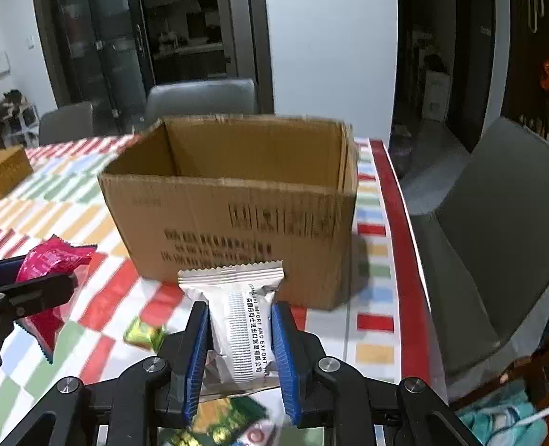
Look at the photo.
Input: whether point [463, 119] is farther from the viewer than point [361, 189]
Write 1 for yes and 0 for no.
Output: 1
Input: From the camera, how far is point [465, 156]? In cm, please. A rough figure will do. Just the number.
Output: 230
Input: quick q: point [315, 418] under 5cm from the cam? Write 1 for yes and 0 for no.
Output: 0
